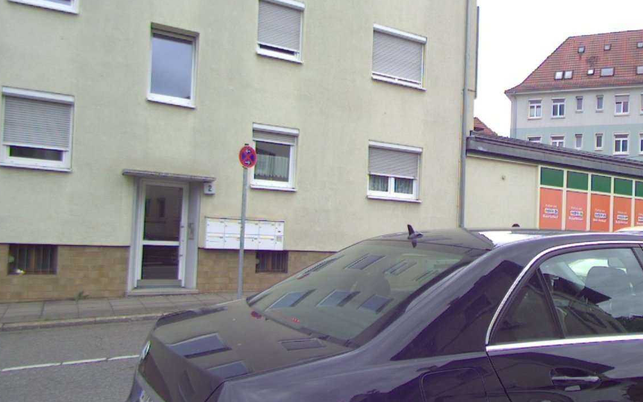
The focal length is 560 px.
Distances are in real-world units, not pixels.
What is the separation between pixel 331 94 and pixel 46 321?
7.62 m

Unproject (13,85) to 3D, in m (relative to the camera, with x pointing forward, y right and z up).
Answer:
(11.30, -5.49, 1.99)

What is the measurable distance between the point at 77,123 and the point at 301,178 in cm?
459

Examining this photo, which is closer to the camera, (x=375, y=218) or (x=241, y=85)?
(x=241, y=85)

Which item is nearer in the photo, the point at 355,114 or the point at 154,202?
the point at 355,114

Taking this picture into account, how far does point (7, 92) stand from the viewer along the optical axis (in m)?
11.4

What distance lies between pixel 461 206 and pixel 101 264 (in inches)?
354

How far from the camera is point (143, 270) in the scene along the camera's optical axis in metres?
13.5

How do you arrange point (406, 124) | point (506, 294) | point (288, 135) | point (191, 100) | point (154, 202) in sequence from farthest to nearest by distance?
point (154, 202) → point (406, 124) → point (288, 135) → point (191, 100) → point (506, 294)

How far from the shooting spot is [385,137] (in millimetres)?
14384

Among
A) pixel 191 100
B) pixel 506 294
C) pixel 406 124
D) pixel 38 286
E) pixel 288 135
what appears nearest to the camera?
pixel 506 294

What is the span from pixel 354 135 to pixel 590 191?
8855 mm

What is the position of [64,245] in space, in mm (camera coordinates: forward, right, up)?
(11531, -4789, -830)

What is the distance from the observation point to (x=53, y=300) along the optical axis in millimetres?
11077

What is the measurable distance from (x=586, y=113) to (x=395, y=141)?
40551mm

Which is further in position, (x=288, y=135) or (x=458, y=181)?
(x=458, y=181)

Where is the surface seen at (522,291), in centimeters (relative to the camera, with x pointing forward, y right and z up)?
(349, 131, -57)

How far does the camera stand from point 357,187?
14.0 m

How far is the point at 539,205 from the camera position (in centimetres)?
1651

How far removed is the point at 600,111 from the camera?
4730 cm

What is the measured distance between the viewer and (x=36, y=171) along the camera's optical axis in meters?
11.4

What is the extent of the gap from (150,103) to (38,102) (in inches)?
75.2

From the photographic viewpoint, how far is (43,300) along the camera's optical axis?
35.8ft
